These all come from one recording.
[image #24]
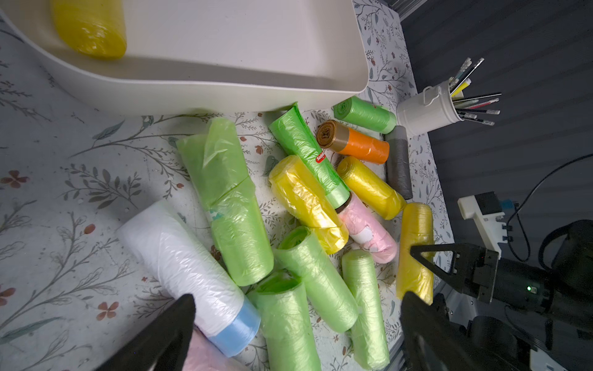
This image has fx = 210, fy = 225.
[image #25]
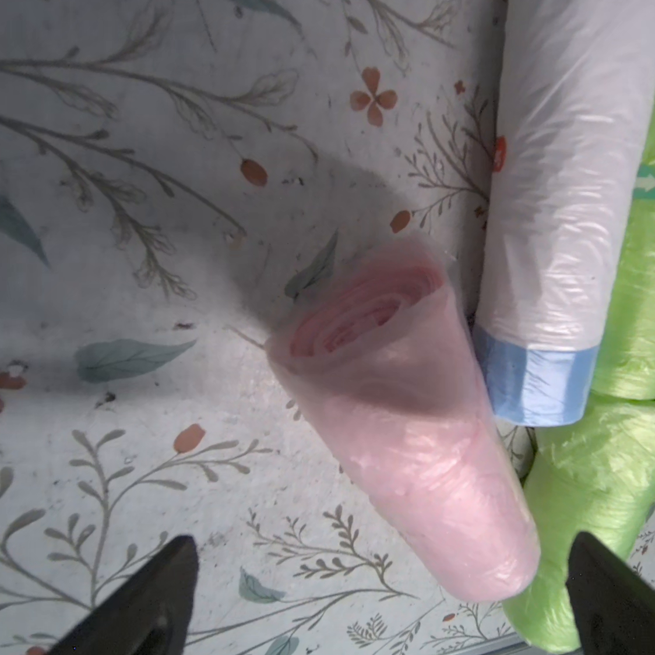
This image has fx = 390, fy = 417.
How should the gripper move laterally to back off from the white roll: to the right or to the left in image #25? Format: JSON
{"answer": "left"}
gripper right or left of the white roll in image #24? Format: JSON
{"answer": "right"}
